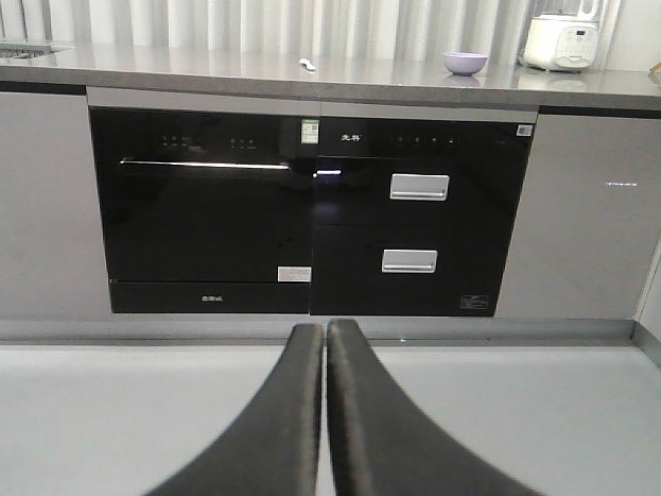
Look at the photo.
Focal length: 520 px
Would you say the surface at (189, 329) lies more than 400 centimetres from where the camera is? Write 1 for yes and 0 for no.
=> 0
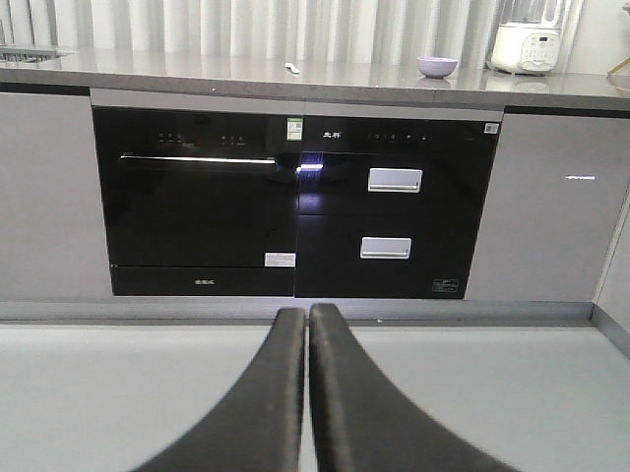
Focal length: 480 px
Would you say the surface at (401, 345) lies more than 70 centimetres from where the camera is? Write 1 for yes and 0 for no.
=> 1
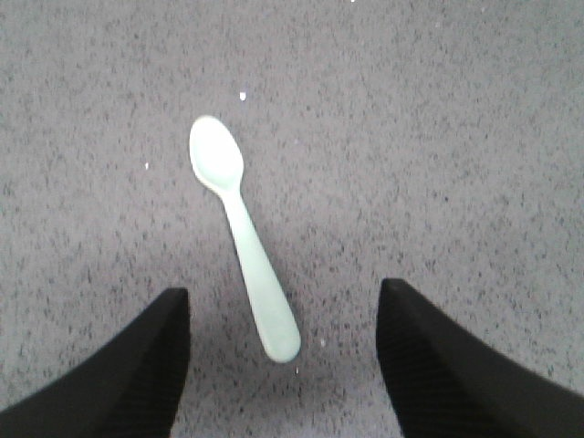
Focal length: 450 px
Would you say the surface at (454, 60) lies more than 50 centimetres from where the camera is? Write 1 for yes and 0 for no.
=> 0
